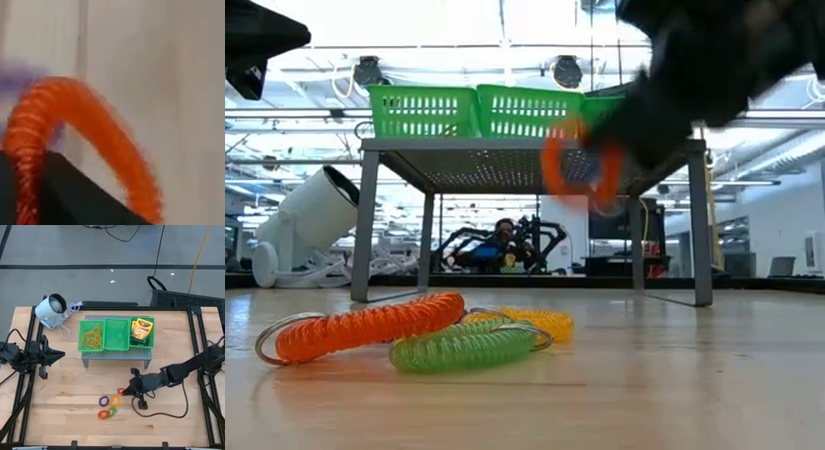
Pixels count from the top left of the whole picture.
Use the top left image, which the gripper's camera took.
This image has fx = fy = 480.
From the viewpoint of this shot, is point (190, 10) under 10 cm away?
no
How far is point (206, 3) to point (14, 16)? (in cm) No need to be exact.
Estimated: 11 cm.
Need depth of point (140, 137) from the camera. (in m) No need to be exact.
Roughly 0.23 m from the viewpoint.
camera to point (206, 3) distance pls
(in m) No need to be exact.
The depth is 0.28 m.
